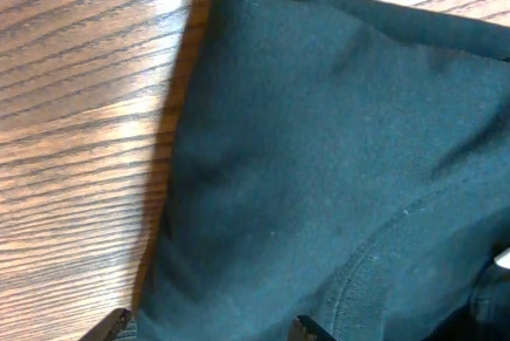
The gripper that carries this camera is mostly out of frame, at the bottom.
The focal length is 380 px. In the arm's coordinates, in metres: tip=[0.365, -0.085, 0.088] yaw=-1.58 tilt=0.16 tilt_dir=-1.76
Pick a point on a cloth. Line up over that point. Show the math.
Cloth: at (380, 147)
Where the gripper would land: (184, 191)
Offset right in the picture ≈ 0.081 m
Offset up in the picture ≈ 0.020 m
Picture right, in the arm's axes = (cos(yaw), sin(yaw)) = (cos(-1.58), sin(-1.58)) = (-0.009, -1.000)
Picture up, in the arm's axes = (-sin(yaw), cos(yaw)) = (1.000, -0.009)
Move = offset right × picture right + offset up × picture up = 0.081 × (-0.009, -1.000) + 0.020 × (1.000, -0.009) = (0.019, -0.081) m
New position = tip + move = (0.365, -0.085) + (0.019, -0.081) = (0.384, -0.166) m
Length of the move = √(0.019² + (-0.081)²) = 0.083 m
Lined up before moving (within 0.02 m)? 0.083 ≥ 0.02, so no
